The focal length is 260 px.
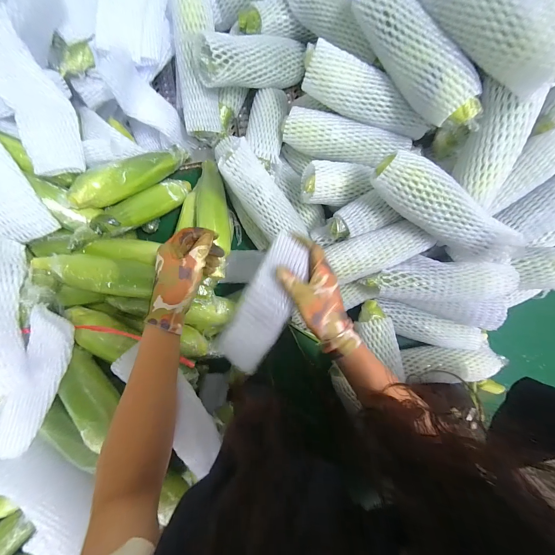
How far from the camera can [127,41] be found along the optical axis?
42.2cm

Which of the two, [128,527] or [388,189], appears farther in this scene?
[388,189]

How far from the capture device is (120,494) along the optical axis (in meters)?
0.27

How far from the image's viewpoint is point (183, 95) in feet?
1.49

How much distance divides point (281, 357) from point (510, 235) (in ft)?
1.42

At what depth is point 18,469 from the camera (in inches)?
13.31

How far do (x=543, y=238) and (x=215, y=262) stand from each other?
0.58 metres

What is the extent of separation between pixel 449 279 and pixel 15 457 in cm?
66.8

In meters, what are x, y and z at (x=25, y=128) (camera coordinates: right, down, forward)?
(-0.353, -0.209, 0.360)

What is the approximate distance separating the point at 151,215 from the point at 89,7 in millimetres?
332

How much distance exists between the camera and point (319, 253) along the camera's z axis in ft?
1.12

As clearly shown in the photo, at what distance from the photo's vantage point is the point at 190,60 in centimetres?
42.7

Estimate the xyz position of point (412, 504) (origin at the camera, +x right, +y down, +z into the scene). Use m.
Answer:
(0.217, 0.364, 0.412)

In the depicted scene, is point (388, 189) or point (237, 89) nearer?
point (388, 189)

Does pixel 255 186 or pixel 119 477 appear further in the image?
pixel 255 186

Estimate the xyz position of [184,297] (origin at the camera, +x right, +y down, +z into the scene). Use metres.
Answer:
(-0.115, 0.025, 0.319)

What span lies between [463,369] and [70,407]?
0.65 meters

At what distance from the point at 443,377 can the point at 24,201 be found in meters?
0.74

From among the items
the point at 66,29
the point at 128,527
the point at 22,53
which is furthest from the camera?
the point at 66,29

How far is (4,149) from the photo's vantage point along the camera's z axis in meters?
0.35

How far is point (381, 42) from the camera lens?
353mm

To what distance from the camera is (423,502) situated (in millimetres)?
403

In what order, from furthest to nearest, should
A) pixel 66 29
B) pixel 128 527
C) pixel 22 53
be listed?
pixel 66 29 → pixel 22 53 → pixel 128 527
